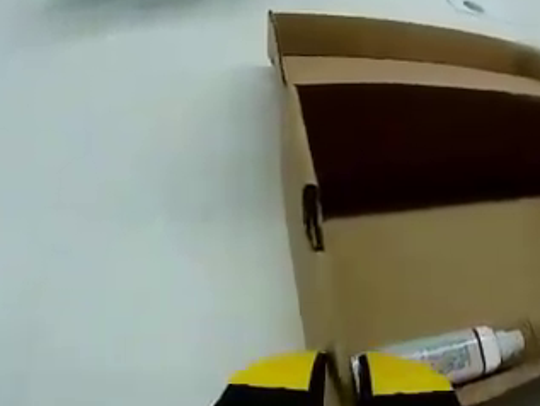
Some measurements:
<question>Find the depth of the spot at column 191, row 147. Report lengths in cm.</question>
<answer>27.0</answer>
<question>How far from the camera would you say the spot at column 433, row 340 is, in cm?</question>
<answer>16.0</answer>
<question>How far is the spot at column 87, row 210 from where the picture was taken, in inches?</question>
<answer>9.4</answer>
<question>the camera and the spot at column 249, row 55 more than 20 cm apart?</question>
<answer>Yes</answer>
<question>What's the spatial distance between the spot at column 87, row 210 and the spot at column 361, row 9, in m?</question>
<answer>0.392</answer>
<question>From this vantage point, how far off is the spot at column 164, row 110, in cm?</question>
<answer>29.3</answer>
